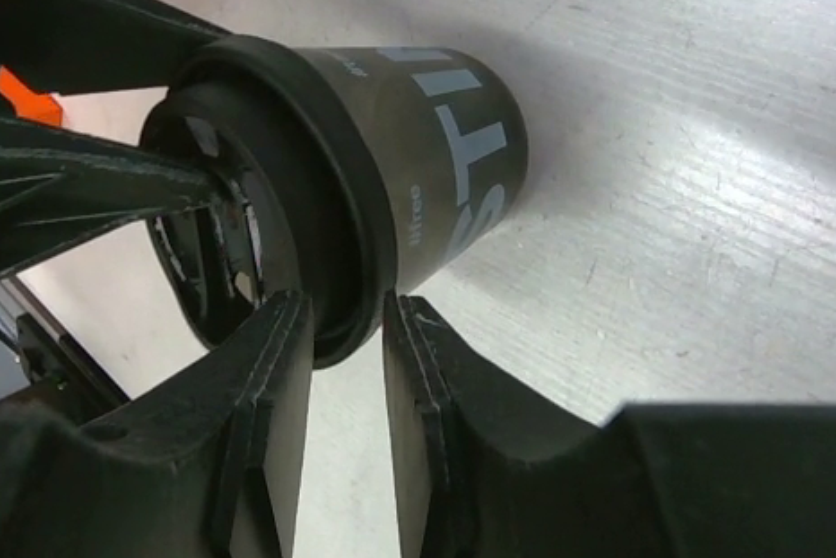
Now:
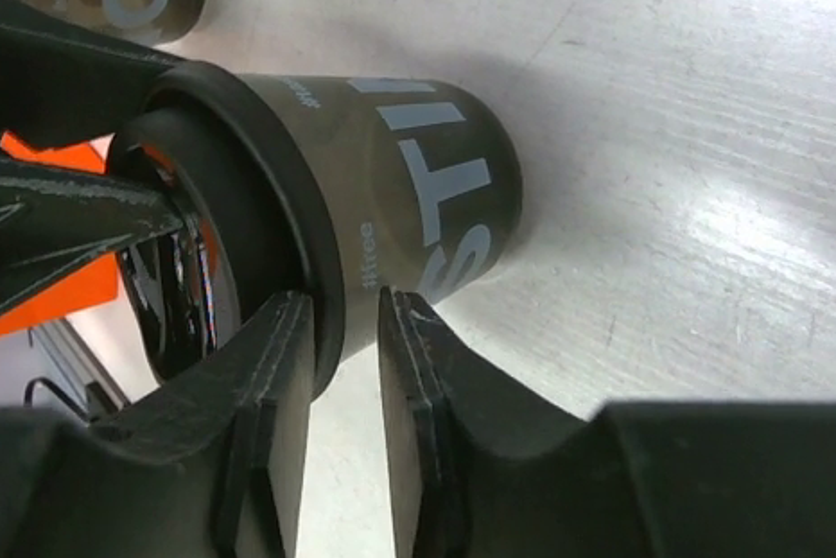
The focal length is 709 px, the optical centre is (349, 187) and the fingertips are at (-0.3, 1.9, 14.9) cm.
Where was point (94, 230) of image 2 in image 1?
[130, 200]
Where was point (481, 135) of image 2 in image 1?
[495, 98]
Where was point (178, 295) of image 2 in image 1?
[219, 262]
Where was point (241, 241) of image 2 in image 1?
[302, 217]
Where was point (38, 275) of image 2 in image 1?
[62, 237]
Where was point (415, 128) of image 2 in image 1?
[446, 94]
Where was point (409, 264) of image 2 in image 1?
[444, 224]
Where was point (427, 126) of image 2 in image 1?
[455, 92]
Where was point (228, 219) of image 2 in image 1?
[289, 197]
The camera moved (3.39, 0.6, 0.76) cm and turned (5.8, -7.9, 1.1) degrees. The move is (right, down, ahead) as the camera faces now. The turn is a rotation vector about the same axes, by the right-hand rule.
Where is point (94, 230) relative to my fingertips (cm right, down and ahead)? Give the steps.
Match in image 1: (130, 200)
Lens distortion: small
Corrected for the turn = (130, 200) rotated by (-5.8, 7.9, -1.1) degrees = (233, 274)
Parallax in x = 233 - 94 = 139 px
Pixels from centre = 233 - 349 = -116 px
Depth = (focal length * move right - pixels from centre * move ahead) / parallax = (709 * 3.39 - (-116) * 0.76) / 139 = (2403.51 - (-88.16)) / 139 = 2491.67 / 139 = 17.9 cm
Right of the camera = (x - centre x) * depth / focal length = (94 - 349) * 17.9 / 709 = -6.4 cm
Down from the camera = (y - centre y) * depth / focal length = (230 - 187) * 17.9 / 709 = 1.1 cm
Offset = (right, down, depth) - fingertips = (-6.4, 1.1, 17.9) - (-0.3, 1.9, 14.9) = (-6.1, -0.8, 3.0) cm
If I closed now, would that point be between the fingertips? no
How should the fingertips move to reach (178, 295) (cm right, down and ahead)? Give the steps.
Match in image 1: (219, 262)
Lens distortion: small
Corrected for the turn = (219, 262) rotated by (-5.8, 7.9, -1.1) degrees = (319, 336)
Parallax in x = 319 - 178 = 141 px
Pixels from centre = 319 - 349 = -30 px
Depth = (focal length * move right - pixels from centre * move ahead) / parallax = (709 * 3.39 - (-30) * 0.76) / 141 = (2403.51 - (-22.8)) / 141 = 2426.31 / 141 = 17.2 cm
Right of the camera = (x - centre x) * depth / focal length = (178 - 349) * 17.2 / 709 = -4.1 cm
Down from the camera = (y - centre y) * depth / focal length = (295 - 187) * 17.2 / 709 = 2.6 cm
Offset = (right, down, depth) - fingertips = (-4.1, 2.6, 17.2) - (-0.3, 1.9, 14.9) = (-3.8, 0.7, 2.3) cm
If I closed now, would that point be between the fingertips? no
